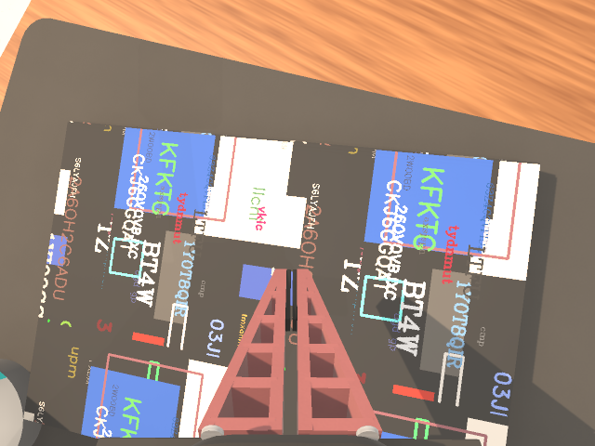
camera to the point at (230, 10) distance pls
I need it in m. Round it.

about 0.26 meters

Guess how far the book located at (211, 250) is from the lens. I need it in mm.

about 237 millimeters

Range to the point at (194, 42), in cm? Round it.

about 26 centimeters

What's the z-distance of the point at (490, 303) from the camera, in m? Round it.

about 0.21 meters

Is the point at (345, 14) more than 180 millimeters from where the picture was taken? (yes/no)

yes

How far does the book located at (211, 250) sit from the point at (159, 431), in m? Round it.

about 0.10 meters

